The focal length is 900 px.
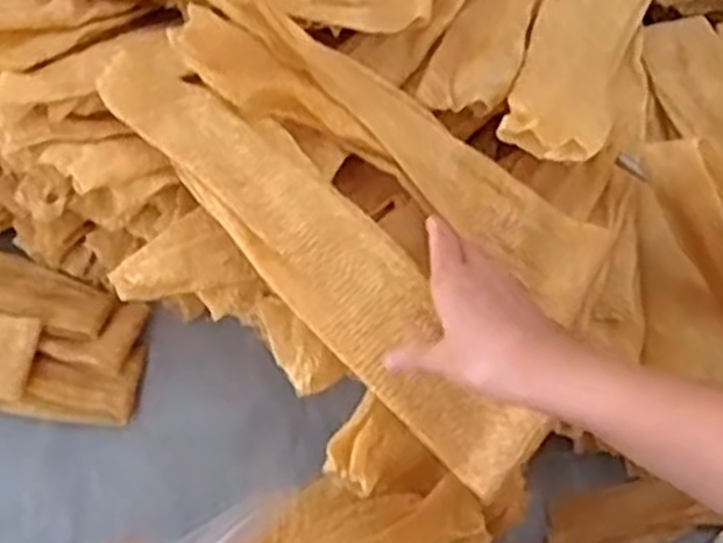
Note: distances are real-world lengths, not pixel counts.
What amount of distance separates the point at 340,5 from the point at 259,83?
0.378 feet

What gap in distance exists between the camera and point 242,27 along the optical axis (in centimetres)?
65.7

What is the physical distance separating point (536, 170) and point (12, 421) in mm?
515

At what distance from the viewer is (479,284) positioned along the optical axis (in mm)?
529

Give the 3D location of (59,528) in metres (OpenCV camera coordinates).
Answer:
(-0.262, 0.223, 0.770)

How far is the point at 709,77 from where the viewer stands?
0.819m

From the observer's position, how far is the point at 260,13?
26.15 inches

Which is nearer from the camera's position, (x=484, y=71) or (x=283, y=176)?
(x=283, y=176)

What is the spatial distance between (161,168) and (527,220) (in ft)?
0.876

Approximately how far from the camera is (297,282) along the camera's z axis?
616 mm

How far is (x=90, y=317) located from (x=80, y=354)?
35 millimetres

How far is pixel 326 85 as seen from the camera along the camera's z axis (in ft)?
2.130

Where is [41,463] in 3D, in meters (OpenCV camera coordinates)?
(-0.287, 0.172, 0.794)

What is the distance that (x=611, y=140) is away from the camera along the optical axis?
2.300 feet

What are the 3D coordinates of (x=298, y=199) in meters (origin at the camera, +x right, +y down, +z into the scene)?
(-0.044, -0.050, 0.621)

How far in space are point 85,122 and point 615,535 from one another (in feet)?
1.771

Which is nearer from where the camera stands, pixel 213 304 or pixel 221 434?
pixel 213 304

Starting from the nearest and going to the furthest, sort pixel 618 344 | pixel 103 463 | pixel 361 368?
pixel 361 368, pixel 618 344, pixel 103 463

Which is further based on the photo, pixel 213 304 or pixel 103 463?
pixel 103 463

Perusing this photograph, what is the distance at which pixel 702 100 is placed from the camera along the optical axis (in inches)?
32.03

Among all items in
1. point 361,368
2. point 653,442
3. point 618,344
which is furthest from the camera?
point 618,344

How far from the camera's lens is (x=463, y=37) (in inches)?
28.13

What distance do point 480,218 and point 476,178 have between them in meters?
0.029
